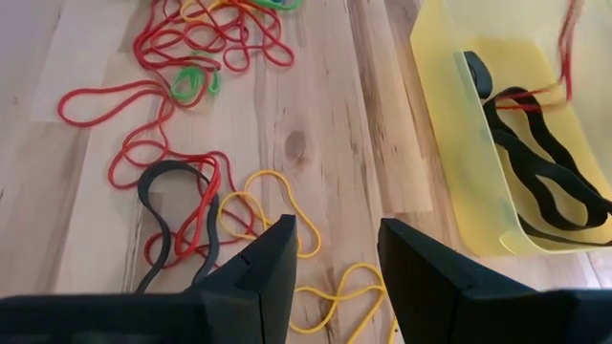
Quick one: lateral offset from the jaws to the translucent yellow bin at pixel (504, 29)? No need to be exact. My estimate is 8 inches to the right.
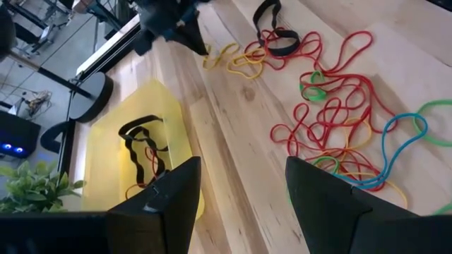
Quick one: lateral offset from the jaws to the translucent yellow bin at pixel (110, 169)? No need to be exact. My estimate is 9 inches to the left.
